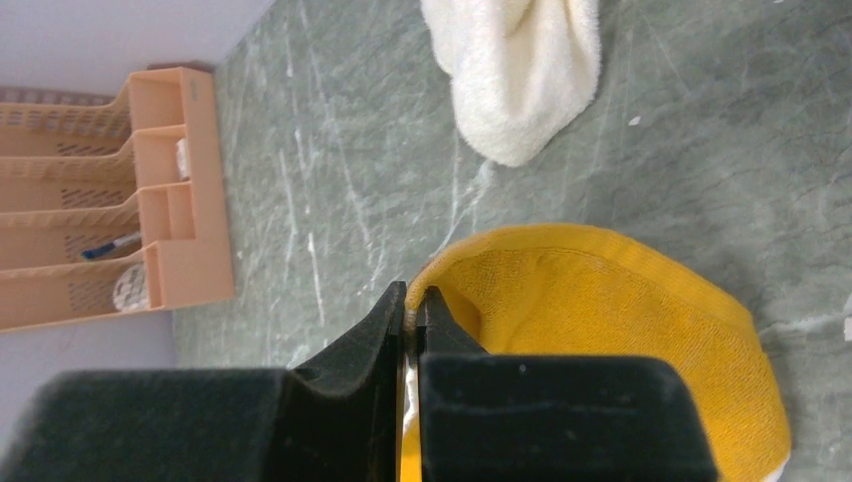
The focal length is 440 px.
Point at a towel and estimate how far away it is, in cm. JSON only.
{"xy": [515, 47], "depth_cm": 23.4}
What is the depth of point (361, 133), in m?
0.40
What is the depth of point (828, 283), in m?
0.18
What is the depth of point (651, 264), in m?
0.19
